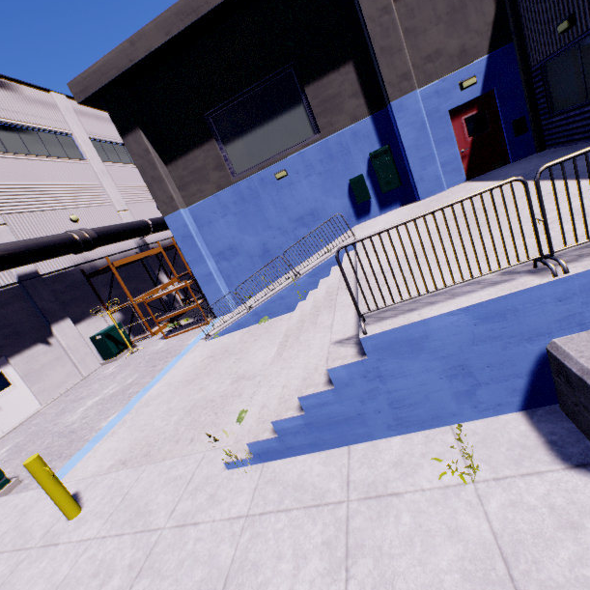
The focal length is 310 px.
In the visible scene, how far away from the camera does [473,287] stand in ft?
11.2

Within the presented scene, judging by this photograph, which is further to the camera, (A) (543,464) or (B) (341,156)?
(B) (341,156)

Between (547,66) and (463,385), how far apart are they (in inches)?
441

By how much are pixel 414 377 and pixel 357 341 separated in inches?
31.5

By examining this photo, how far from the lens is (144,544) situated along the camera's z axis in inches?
153

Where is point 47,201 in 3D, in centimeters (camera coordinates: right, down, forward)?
(-1279, -485, 1618)

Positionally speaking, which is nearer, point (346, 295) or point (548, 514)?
point (548, 514)

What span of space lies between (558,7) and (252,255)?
11966 millimetres

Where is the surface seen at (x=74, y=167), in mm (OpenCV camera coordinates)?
(-13028, -7547, 18485)

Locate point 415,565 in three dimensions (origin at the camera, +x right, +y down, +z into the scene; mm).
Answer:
(984, 2200, 2498)

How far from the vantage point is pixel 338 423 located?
3866mm

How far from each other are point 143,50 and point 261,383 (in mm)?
12425

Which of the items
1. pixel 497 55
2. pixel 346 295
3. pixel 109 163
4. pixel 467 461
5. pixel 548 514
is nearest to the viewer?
pixel 548 514

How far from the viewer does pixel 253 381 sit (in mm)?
6965

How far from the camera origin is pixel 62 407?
38.6 feet

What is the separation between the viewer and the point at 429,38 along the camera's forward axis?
10043 millimetres

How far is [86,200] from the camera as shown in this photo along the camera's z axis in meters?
18.5

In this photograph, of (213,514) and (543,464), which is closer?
(543,464)

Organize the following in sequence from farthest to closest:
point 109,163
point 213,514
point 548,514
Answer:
point 109,163 → point 213,514 → point 548,514

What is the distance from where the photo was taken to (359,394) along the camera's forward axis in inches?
145

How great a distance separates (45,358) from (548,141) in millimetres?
21005

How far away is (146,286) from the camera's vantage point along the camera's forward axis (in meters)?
20.6

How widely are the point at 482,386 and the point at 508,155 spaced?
10960mm
